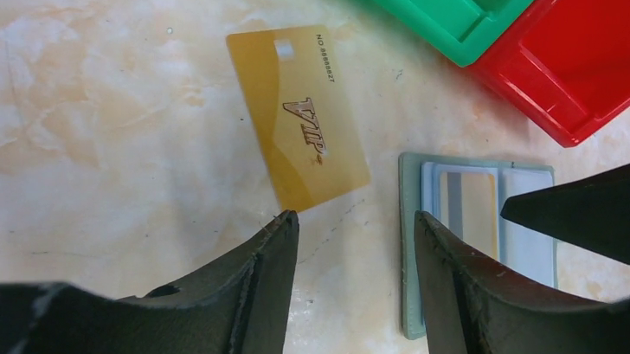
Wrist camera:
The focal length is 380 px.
> Operator check: the red bin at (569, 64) left or right of TCP?
A. left B. right
B.
> Project the fingertip-to-gold card at (284, 60) vector onto the approach axis: how long is it?
A. 0.43 metres B. 0.24 metres C. 0.07 metres D. 0.13 metres
C.
> After going 0.07 metres forward, am I still short of the red bin?
A. No B. Yes
B.
> how far is the gold card at (284, 60) off the gripper centerline, left or right?
A. 0.03 metres to the left B. 0.03 metres to the right
A.
